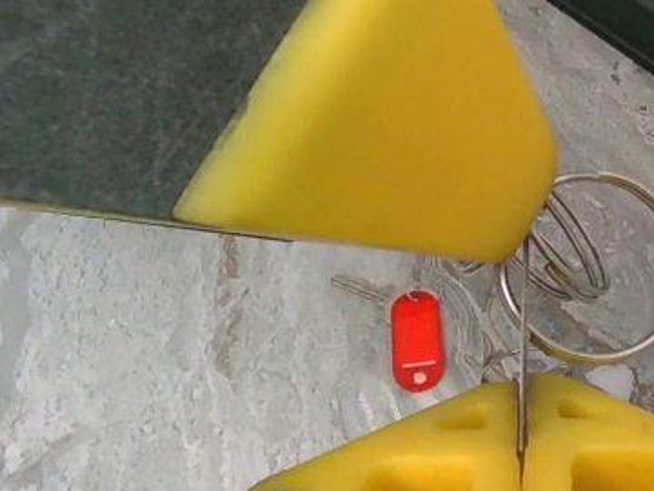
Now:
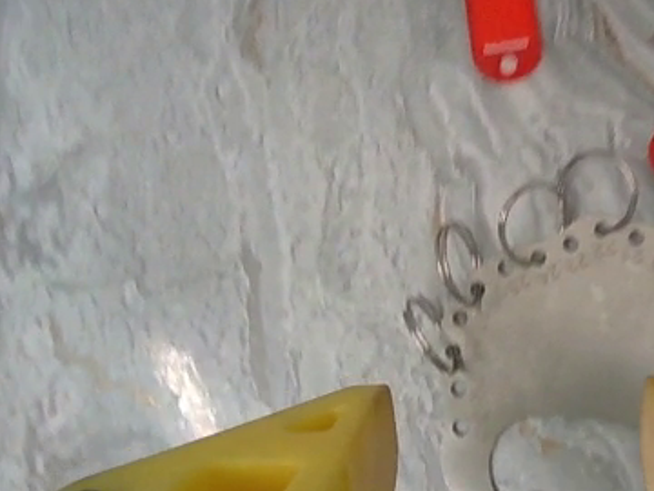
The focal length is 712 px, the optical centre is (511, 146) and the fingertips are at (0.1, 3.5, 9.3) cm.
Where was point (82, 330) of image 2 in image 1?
out of view
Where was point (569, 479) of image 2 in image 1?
out of view
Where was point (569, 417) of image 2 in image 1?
out of view
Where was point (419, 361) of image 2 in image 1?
out of view
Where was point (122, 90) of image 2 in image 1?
[113, 390]
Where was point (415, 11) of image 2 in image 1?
[353, 337]
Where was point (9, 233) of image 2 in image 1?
out of view
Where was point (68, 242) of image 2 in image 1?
out of view
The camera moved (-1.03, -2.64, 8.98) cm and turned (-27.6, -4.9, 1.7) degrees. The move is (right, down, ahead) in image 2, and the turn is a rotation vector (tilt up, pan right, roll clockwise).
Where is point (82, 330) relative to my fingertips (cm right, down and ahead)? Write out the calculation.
Same point in image 1: out of view, so can't triangulate
Estimated depth ≈ 20.5 cm
Right of the camera ≈ -12.5 cm
Down from the camera ≈ 5.4 cm
From the fingertips = (right, down, depth) - fingertips = (-12.5, 5.4, 20.5) - (0.1, 3.5, 9.3) = (-12.6, 1.9, 11.2) cm
Between the fingers? no
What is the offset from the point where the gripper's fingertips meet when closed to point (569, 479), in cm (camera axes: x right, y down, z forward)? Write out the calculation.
Same point in image 1: out of view, so can't triangulate
Estimated depth ≈ 17.9 cm
Right of the camera = (x - centre x) × depth / focal length = (569 - 511) × 17.9 / 712 = 1.5 cm
Down from the camera = (y - centre y) × depth / focal length = (479 - 146) × 17.9 / 712 = 8.4 cm
From the fingertips = (right, down, depth) - fingertips = (1.5, 8.4, 17.9) - (0.1, 3.5, 9.3) = (1.4, 4.9, 8.6) cm
Between the fingers? no
